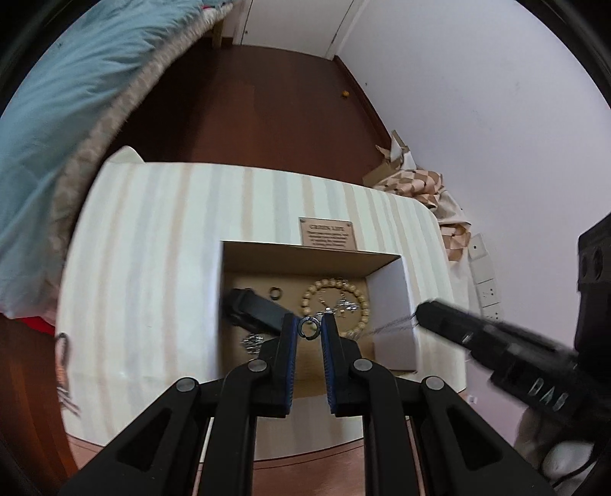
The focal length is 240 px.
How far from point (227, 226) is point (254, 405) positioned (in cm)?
21.9

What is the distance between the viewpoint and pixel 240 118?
93.8cm

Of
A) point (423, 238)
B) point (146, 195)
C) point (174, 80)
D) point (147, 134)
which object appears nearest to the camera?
point (146, 195)

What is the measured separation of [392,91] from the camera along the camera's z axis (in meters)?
1.045

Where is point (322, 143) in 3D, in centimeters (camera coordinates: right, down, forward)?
(7.4, -55.8, 103.5)

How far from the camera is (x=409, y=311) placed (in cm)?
20.8

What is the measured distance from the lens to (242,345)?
212 millimetres

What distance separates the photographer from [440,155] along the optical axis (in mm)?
825

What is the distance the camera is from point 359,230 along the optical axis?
313 millimetres

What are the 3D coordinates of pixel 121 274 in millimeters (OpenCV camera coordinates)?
(-199, 17, 193)

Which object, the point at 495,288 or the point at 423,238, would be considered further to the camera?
the point at 495,288

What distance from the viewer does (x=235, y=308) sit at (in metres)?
0.183

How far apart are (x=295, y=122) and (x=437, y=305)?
1171 millimetres

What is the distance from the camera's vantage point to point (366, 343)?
0.252m

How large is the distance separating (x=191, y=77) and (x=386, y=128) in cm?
123.8

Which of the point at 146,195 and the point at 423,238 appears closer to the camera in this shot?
the point at 146,195

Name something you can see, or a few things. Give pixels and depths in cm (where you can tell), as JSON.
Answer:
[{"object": "black strap", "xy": [252, 309], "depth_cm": 18.1}, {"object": "wooden bead bracelet", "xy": [359, 298]}, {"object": "open cardboard box", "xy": [397, 305], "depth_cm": 22.5}, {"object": "printed brown card", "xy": [328, 232], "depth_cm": 29.5}, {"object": "small ring", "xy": [274, 293]}, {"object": "wall sockets", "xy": [485, 282], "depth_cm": 65.8}]

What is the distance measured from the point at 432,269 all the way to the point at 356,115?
1.308 metres
